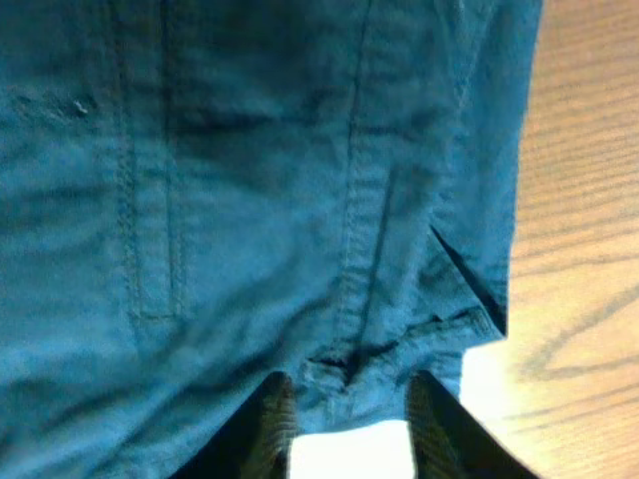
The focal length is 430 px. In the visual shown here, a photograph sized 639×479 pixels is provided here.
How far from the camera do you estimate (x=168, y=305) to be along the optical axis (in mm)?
175

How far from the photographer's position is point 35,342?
17.5 centimetres

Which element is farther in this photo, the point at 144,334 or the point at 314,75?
the point at 144,334

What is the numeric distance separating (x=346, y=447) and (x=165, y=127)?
0.17 meters

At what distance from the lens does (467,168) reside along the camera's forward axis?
0.17m

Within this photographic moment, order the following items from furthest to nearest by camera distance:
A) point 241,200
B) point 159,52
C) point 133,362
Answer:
point 133,362
point 241,200
point 159,52

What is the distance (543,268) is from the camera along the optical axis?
18.8 cm

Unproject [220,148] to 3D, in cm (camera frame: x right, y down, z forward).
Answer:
(-3.4, -3.2, 15.4)

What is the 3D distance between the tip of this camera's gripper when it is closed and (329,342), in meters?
0.09

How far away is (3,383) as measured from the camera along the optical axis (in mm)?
181

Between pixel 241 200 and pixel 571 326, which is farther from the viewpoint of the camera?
pixel 571 326

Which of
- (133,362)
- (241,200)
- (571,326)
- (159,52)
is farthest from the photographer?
(571,326)

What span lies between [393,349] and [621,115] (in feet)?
0.44

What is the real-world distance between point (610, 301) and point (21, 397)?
267mm

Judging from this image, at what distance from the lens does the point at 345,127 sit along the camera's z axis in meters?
0.15

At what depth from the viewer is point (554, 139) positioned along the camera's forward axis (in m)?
0.16

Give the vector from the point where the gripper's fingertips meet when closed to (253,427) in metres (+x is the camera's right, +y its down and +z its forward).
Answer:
(-0.016, -0.004, -0.026)

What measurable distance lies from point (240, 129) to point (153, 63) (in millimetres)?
33

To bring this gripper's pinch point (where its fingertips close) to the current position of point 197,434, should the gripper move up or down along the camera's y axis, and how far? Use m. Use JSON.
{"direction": "down", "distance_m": 0.055}

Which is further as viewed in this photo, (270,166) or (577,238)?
(577,238)

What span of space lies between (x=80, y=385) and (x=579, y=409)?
0.25 m

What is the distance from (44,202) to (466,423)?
15.4cm

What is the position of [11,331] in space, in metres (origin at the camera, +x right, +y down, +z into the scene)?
(-0.117, 0.035, 0.172)

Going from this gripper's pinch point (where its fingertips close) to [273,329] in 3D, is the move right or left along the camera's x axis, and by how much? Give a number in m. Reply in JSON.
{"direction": "left", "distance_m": 0.025}

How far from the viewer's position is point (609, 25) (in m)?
0.15

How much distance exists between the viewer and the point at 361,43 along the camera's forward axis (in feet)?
0.47

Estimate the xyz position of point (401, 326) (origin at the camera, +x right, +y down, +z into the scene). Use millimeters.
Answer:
(36, 38, 188)
